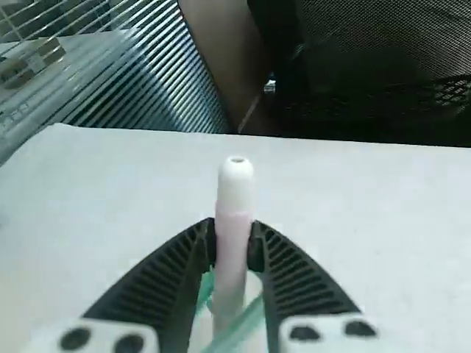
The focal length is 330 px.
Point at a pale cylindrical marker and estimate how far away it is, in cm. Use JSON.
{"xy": [234, 204], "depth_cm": 12.8}
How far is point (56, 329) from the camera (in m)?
0.075
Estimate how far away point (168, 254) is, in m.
0.108
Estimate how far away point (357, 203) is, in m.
0.374
